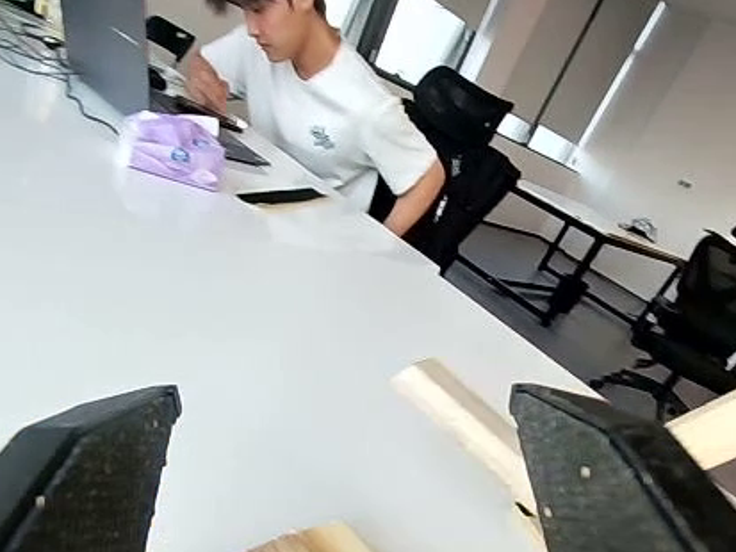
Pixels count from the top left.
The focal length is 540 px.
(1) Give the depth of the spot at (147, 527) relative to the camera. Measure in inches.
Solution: 3.2 inches
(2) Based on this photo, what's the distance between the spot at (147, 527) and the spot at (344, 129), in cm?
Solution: 114.2 centimeters
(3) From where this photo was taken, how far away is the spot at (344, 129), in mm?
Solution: 1171 millimeters
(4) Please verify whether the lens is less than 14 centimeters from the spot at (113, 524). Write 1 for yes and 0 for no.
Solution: 1
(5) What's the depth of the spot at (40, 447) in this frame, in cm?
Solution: 6.0 centimeters
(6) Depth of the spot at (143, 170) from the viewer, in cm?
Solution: 72.2 centimeters
